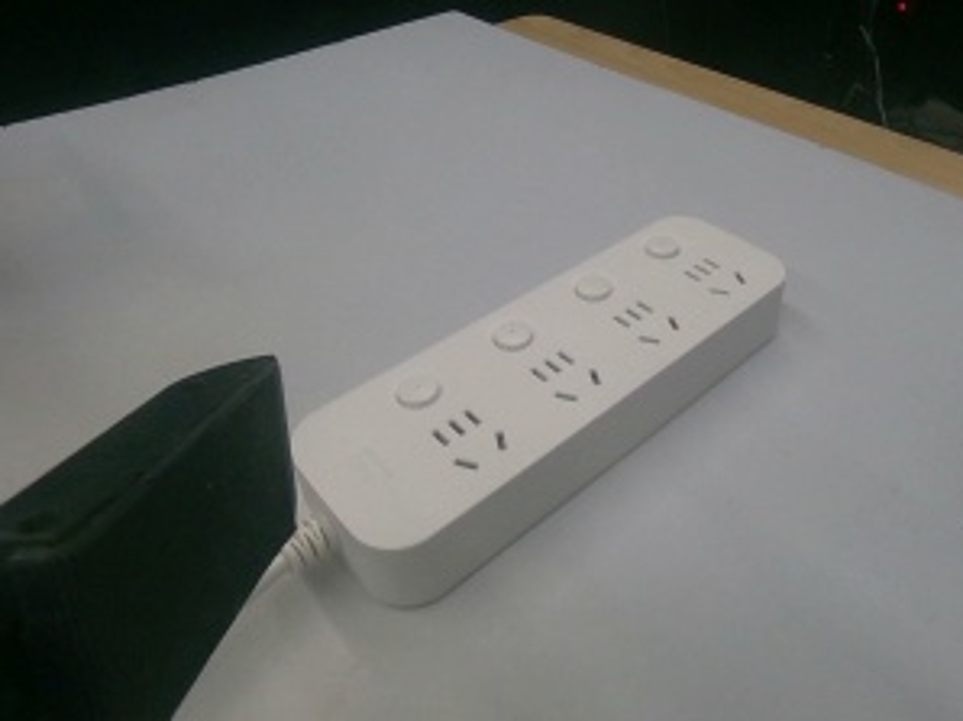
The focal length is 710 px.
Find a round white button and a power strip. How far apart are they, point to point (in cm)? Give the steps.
Round white button: pixel (664, 247), depth: about 30.5 cm
Power strip: pixel (466, 438), depth: about 22.7 cm
Difference across the image: about 10.4 cm
Depth difference = 30.5 - 22.7 = 7.8 cm
Distance = sqrt(difference across the image^2 + depth difference^2) = sqrt(10.4^2 + 7.8^2) = 13.0 cm
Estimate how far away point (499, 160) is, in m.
0.439
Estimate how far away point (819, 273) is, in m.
0.348
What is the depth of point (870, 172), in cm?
42.4
